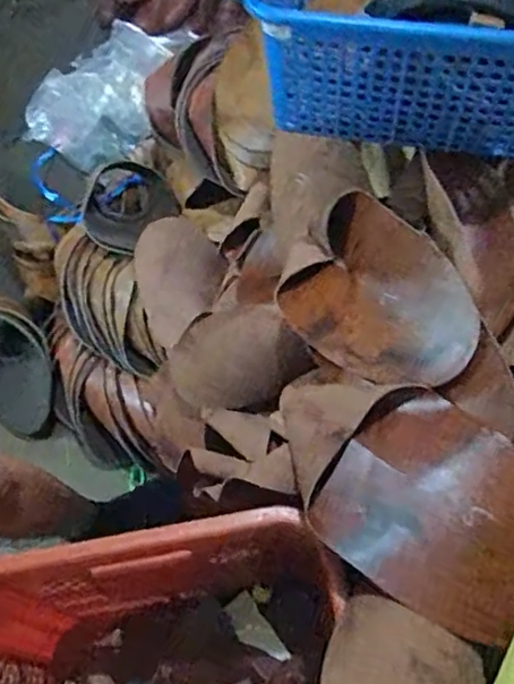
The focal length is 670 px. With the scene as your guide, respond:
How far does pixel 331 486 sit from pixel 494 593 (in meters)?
0.140

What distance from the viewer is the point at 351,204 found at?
2.241ft

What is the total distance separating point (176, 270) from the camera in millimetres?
1008

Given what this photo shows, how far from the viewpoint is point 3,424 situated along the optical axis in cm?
127.8

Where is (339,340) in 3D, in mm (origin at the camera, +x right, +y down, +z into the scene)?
(80, -2, 653)

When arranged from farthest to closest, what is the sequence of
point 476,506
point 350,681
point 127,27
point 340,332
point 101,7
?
point 101,7 > point 127,27 > point 340,332 > point 476,506 > point 350,681

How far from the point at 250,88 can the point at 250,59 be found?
66 millimetres

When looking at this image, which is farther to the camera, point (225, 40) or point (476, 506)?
point (225, 40)

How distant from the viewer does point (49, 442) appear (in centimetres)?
126.7

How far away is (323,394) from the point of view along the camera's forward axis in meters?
0.584

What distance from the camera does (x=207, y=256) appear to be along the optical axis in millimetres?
995

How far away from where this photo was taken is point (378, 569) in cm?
51.1

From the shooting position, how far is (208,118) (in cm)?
100.5

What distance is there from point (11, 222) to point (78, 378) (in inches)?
12.84

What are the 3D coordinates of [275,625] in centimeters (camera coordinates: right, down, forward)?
(2.1, 32.0, 76.8)

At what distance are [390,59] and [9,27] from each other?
152.4 cm

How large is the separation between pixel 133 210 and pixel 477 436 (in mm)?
871

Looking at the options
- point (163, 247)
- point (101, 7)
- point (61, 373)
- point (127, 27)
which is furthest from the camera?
point (101, 7)

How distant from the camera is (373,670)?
468 millimetres

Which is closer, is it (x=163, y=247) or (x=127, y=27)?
(x=163, y=247)

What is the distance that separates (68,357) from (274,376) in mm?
507

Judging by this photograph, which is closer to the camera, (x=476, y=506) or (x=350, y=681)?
(x=350, y=681)

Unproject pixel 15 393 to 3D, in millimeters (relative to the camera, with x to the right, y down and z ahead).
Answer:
(-469, 100, 1288)
